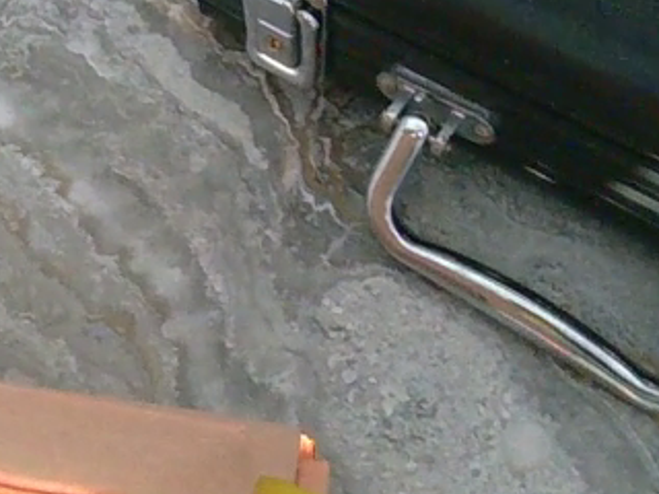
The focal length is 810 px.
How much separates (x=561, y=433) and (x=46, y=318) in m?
0.144

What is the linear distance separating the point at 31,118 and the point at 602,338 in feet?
0.605

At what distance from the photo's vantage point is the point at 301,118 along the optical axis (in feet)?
0.841

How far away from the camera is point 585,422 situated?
0.711ft

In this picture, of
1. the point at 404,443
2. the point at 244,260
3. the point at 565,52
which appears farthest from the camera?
the point at 244,260

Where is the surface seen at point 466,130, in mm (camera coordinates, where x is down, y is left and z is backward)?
(-31, -36, -222)

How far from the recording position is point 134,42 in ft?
0.885

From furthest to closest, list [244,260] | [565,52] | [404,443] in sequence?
1. [244,260]
2. [404,443]
3. [565,52]

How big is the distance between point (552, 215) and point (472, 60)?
0.059m

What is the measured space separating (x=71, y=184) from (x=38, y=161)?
15 mm

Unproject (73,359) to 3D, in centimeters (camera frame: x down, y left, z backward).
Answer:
(3.2, 7.3, -22.2)

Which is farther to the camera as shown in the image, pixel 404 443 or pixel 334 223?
pixel 334 223

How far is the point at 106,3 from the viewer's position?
27.8 cm

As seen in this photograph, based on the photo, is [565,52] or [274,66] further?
[274,66]

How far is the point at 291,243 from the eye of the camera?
238 mm

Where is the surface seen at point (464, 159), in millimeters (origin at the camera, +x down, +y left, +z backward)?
(-27, -40, -249)

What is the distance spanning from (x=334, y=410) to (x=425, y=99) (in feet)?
0.284

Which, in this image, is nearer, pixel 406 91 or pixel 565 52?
pixel 565 52

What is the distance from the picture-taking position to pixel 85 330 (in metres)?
0.225

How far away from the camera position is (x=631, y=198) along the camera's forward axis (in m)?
0.211

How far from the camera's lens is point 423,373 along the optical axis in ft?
0.727

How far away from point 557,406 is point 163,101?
14.9 cm

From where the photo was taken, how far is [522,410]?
21.8 cm
